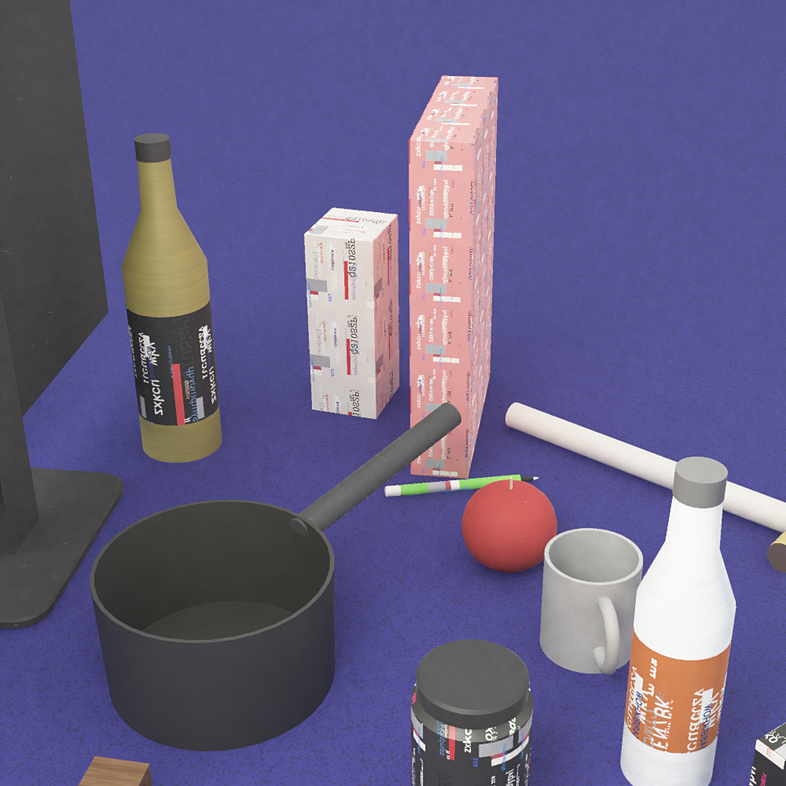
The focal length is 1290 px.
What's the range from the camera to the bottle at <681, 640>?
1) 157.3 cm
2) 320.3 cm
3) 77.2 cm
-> 3
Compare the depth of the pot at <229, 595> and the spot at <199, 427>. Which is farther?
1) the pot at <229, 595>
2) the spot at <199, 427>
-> 2
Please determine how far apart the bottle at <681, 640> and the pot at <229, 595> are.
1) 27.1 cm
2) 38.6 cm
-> 2
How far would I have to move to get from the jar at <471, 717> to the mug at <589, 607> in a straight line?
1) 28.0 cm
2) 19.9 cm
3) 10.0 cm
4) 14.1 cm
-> 2
